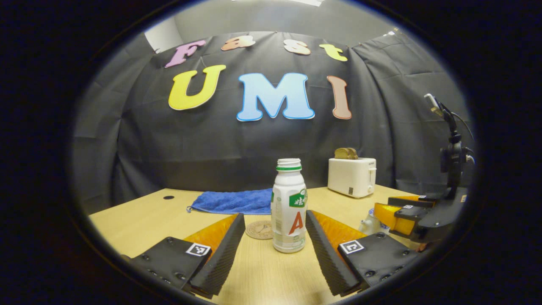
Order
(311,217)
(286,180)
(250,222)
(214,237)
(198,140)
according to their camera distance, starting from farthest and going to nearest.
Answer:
(198,140) > (250,222) > (286,180) > (311,217) > (214,237)

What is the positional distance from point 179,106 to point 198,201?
556mm

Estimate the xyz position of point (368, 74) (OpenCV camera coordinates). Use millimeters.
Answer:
(725, -701, 672)

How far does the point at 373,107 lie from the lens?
69.5 centimetres

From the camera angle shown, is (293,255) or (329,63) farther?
(329,63)

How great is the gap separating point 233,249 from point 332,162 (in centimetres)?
60.6

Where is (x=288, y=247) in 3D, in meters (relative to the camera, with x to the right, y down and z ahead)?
(0.029, 0.201, 0.204)

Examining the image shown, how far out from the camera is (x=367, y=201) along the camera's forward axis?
0.41 m

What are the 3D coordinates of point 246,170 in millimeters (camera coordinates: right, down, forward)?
(-127, 82, 624)

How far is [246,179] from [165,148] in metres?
0.49

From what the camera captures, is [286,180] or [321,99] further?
[321,99]

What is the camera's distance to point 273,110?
2.008 feet

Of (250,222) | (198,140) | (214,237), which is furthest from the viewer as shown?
(198,140)

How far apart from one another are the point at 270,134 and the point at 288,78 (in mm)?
362

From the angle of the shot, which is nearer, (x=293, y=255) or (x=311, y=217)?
(x=311, y=217)

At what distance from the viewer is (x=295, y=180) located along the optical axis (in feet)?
0.65

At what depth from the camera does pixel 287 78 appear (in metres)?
0.61

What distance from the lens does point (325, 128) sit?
655 mm

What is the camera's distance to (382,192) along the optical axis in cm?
44.6

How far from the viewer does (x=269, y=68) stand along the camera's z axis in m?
0.60

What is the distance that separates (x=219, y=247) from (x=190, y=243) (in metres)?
0.02

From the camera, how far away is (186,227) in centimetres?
28.1

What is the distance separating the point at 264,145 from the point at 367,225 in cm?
53.5
